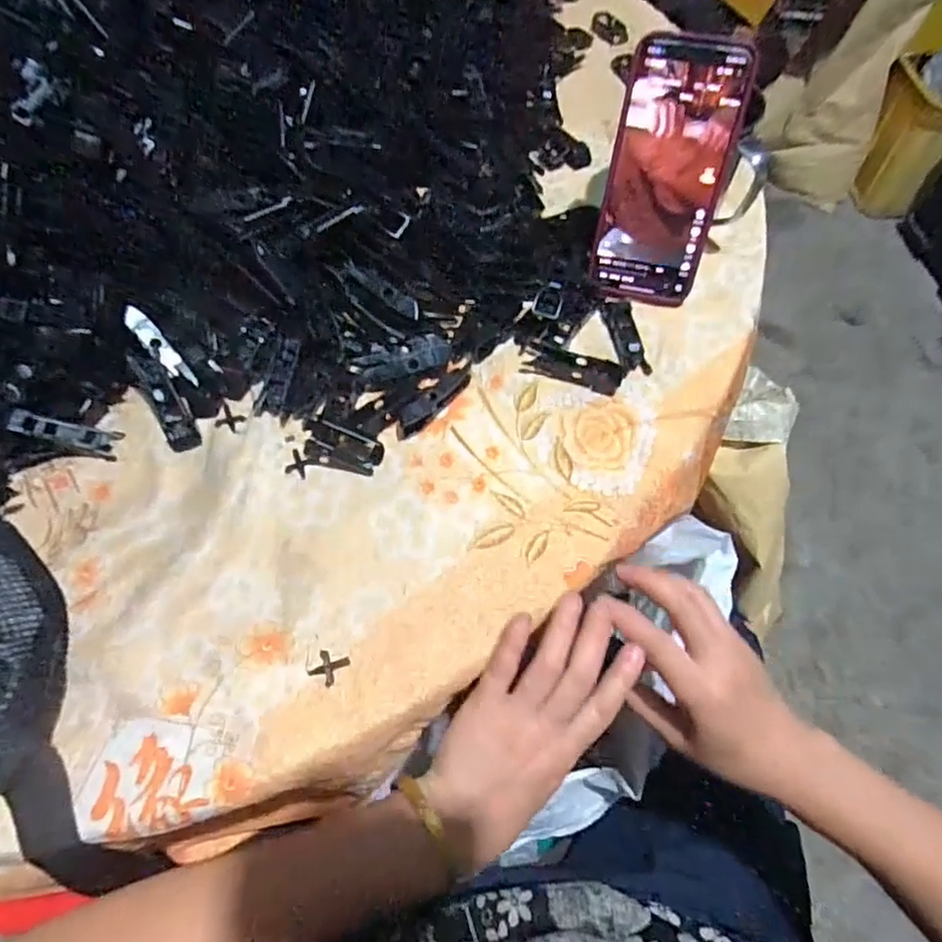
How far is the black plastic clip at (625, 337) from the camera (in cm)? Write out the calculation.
Edges: (612, 299), (634, 370)
Physical span parallel to the image plane ≈ 5.4 cm
Span in the image = √((634 − 612)² + (370 − 299)²) = 74 px
Focal length ≈ 590 px
Depth = focal length × physical span / span in the image = 590 × 5.4 / 74 = 43.1 cm
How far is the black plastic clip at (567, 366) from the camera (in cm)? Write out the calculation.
Edges: (523, 351), (623, 380)
Physical span parallel to the image plane ≈ 7.4 cm
Span in the image = √((623 − 523)² + (380 − 351)²) = 104 px
Depth = focal length × physical span / span in the image = 590 × 7.4 / 104 = 42.0 cm
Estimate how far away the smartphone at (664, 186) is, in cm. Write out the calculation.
Edges: (702, 34), (639, 301)
Physical span parallel to the image plane ≈ 18.9 cm
Span in the image = √((702 − 639)² + (301 − 34)²) = 274 px
Depth = focal length × physical span / span in the image = 590 × 18.9 / 274 = 40.7 cm
